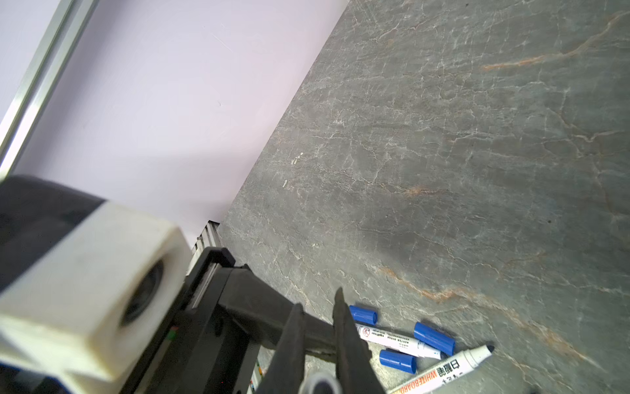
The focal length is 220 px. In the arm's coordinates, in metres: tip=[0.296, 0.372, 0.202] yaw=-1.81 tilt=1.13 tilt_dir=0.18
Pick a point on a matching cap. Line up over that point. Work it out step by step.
Matching cap: pixel (434, 338)
Spot straight below the gripper: (440, 317)
Error right in the image ≈ -0.006 m
Error up in the image ≈ -0.016 m
Image right, in the arm's axes = (cos(yaw), sin(yaw)) = (cos(-1.81), sin(-1.81)) = (-0.237, -0.972)
Image up, in the arm's axes = (-sin(yaw), cos(yaw)) = (0.972, -0.237)
Move = error right * image right + error up * image up = -0.006 * (-0.237, -0.972) + (-0.016) * (0.972, -0.237) = (-0.014, 0.010) m
Target = tip + move = (0.296, 0.372) + (-0.014, 0.010) = (0.282, 0.382) m
Length of the move = sqrt((-0.014)^2 + 0.010^2) = 0.017 m
Already lined up (within 0.02 m)? 0.017 < 0.02, so yes
